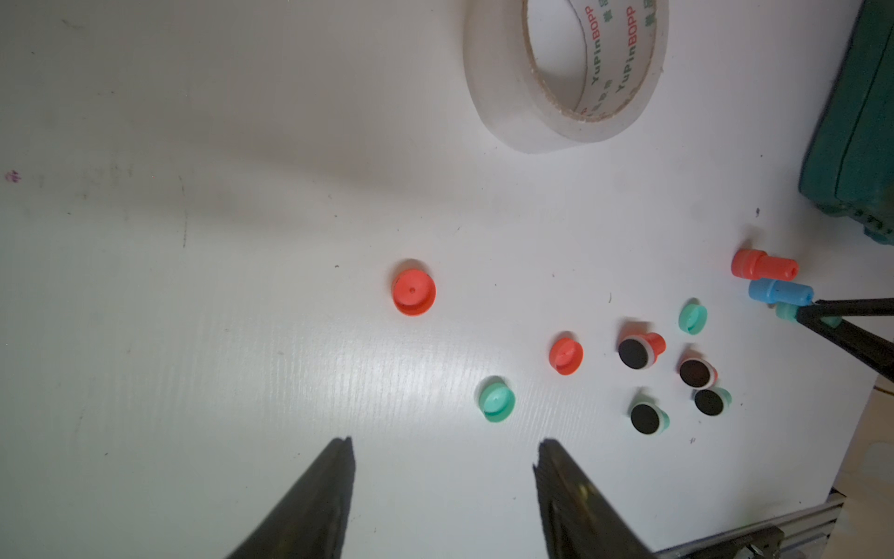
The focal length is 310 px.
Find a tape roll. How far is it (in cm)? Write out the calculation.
Pixel: (523, 113)
Endpoints: (466, 76), (659, 76)
Size in pixels = 659 - 466 = 193 px
Real size ≈ 10.1 cm
Distance = focal length · real size / size in pixels = 310 · 10.1 / 193 = 16.2 cm
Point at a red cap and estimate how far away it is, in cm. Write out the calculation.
Pixel: (414, 284)
Endpoints: (413, 269), (413, 315)
Size in pixels = 315 - 269 = 46 px
Real size ≈ 2.6 cm
Distance = focal length · real size / size in pixels = 310 · 2.6 / 46 = 17.5 cm
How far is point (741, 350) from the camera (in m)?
0.327
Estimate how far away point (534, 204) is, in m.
0.207
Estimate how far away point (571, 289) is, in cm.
23.3
